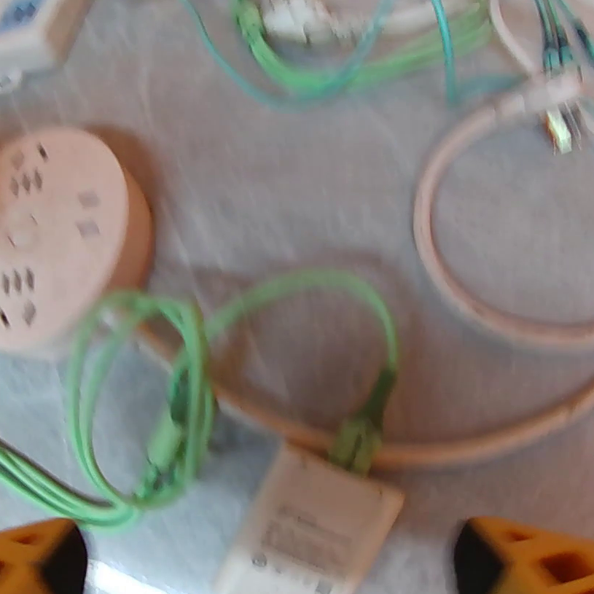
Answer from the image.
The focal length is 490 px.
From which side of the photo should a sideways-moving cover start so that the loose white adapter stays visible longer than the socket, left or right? left
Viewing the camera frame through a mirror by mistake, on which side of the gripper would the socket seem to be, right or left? right
